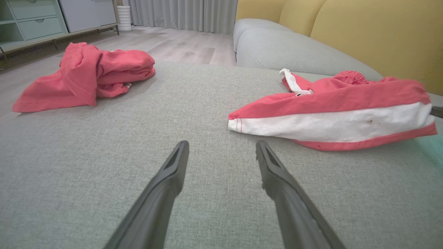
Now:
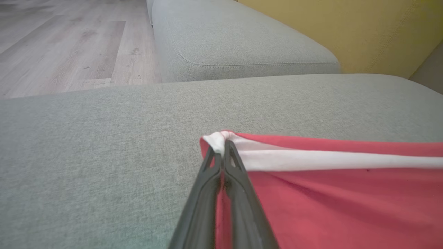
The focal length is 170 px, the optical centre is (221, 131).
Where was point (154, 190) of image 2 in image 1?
[252, 82]
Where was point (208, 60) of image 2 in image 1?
[277, 65]
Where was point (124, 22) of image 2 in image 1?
[213, 48]
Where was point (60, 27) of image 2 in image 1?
[171, 47]
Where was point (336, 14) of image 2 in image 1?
[390, 46]
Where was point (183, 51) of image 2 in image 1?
[261, 60]
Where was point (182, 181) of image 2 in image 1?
[261, 82]
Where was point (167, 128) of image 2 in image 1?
[256, 73]
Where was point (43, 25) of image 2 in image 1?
[160, 45]
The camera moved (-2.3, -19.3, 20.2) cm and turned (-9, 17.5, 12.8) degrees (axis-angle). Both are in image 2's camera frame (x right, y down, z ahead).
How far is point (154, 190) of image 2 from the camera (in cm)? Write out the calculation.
Match in image 1: (252, 82)
Lens distortion: small
With the camera's turn undone = (252, 82) rotated by (9, -17.5, -12.8) degrees = (185, 51)
Disparity in y = 51 - 190 = -139 px
Pixels from centre = 51 - 131 = -80 px
Depth = (focal length · move down - pixels from centre · move ahead) / disparity = (170 · (-19.3) - (-80) · 20.2) / (-139) = (-3281 - (-1616)) / (-139) = -1665 / (-139) = 12.0 cm
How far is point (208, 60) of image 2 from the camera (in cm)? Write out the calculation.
Match in image 1: (277, 65)
Lens distortion: small
With the camera's turn undone = (277, 65) rotated by (9, -17.5, -12.8) degrees = (206, 30)
Disparity in y = 30 - 60 = -30 px
Pixels from centre = 30 - 131 = -101 px
Depth = (focal length · move down - pixels from centre · move ahead) / disparity = (170 · (-19.3) - (-101) · 20.2) / (-30) = (-3281 - (-2040.2)) / (-30) = -1240.8 / (-30) = 41.4 cm
